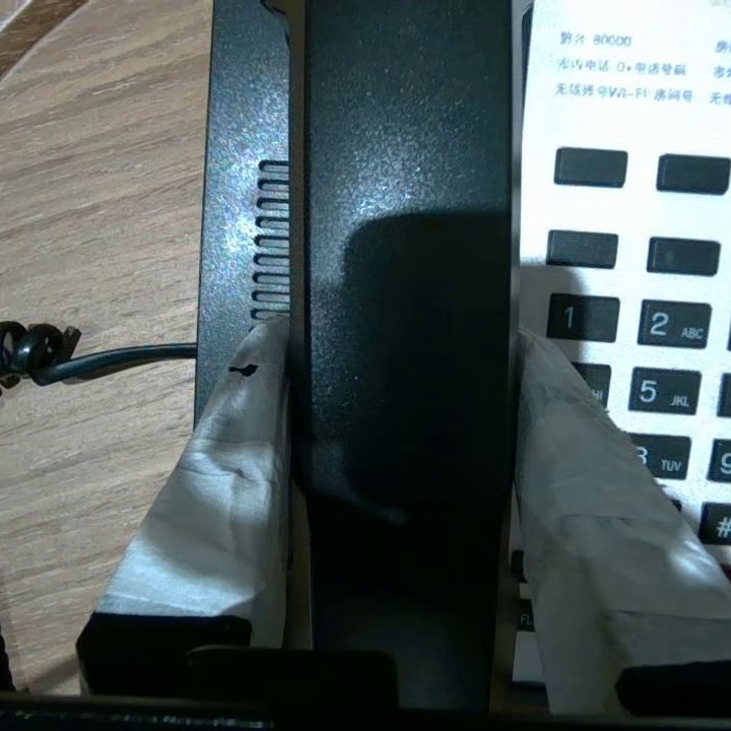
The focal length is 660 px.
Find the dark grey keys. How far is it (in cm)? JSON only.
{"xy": [664, 390], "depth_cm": 14.4}
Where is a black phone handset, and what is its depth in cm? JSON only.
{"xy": [404, 255], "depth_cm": 11.3}
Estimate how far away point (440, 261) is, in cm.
11.2
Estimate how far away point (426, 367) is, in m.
0.114
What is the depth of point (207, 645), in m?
0.071
